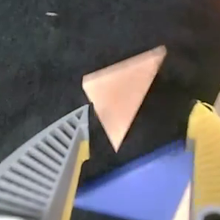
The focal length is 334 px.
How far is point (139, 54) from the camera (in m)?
0.136
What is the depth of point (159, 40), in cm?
13.4
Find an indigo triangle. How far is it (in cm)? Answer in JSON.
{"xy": [140, 187], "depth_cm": 14.3}
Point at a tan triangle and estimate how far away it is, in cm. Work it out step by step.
Position in the image: (120, 90)
Edge pixels: (89, 73), (142, 100)
Size in pixels = √((142 − 89)² + (100 − 73)²) = 59 px
Real size ≈ 2.5 cm
Distance from the camera = focal length × real size / size in pixels = 334 × 2.5 / 59 = 14.2 cm
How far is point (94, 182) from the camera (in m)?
0.147
